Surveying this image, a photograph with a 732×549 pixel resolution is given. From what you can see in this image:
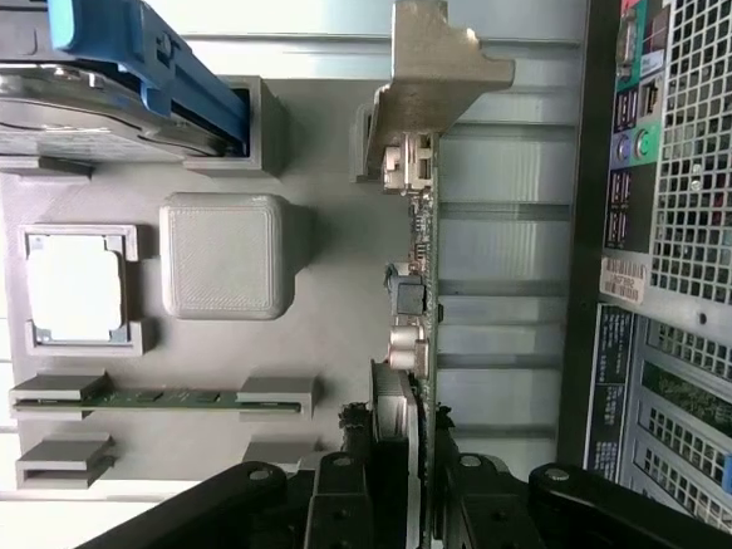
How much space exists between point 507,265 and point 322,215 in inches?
3.90

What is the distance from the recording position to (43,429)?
0.849 ft

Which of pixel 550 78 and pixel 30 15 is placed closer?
pixel 30 15

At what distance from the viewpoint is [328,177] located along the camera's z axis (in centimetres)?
24.6

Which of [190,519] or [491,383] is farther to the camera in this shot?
[491,383]

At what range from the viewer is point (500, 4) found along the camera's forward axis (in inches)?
9.42

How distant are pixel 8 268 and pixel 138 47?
206 millimetres

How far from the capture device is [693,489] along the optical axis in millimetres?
194

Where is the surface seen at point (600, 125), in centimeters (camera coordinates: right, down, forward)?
(11.0, -7.0, 23.2)

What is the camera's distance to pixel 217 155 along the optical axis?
0.207 m

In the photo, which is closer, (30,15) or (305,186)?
(30,15)

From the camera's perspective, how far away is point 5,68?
0.316ft

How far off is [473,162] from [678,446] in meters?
0.158

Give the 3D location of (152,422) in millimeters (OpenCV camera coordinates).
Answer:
(-113, 79, 260)

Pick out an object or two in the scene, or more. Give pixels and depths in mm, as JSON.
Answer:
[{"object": "bracket", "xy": [441, 69], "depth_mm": 87}, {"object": "gpu", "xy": [419, 288], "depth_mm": 139}]

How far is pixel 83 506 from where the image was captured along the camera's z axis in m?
0.273

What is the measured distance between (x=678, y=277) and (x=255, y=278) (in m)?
0.158

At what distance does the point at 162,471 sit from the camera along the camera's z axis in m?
0.263
